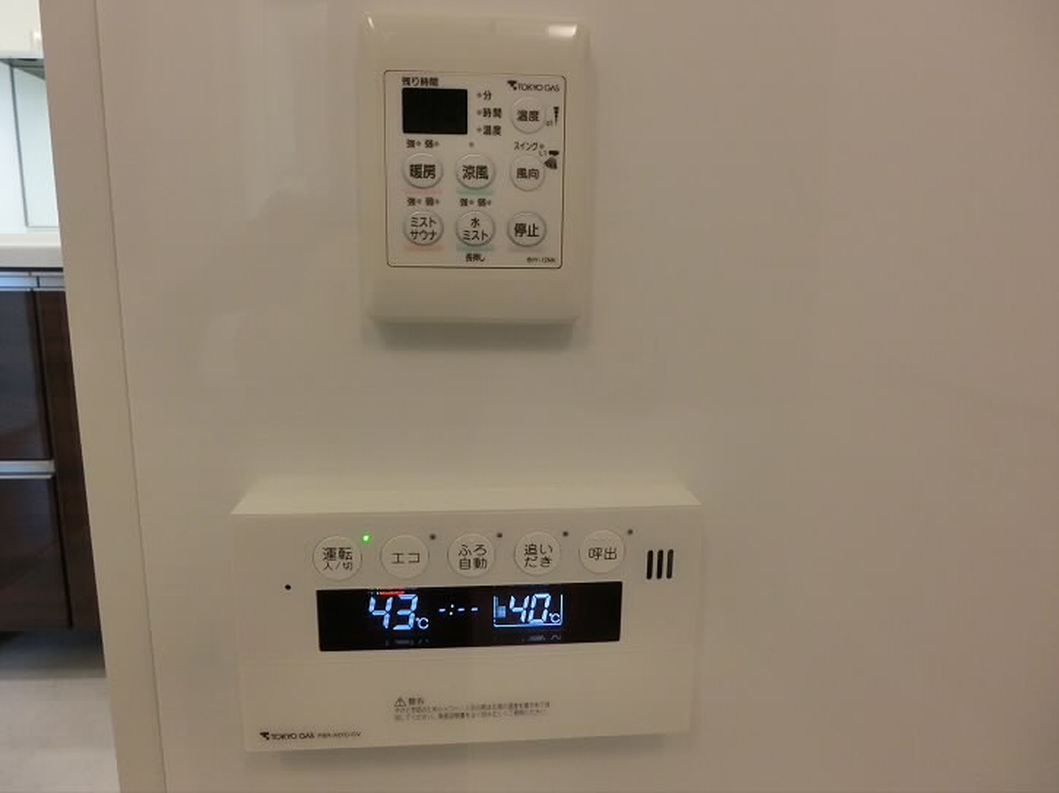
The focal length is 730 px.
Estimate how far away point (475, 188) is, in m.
0.298
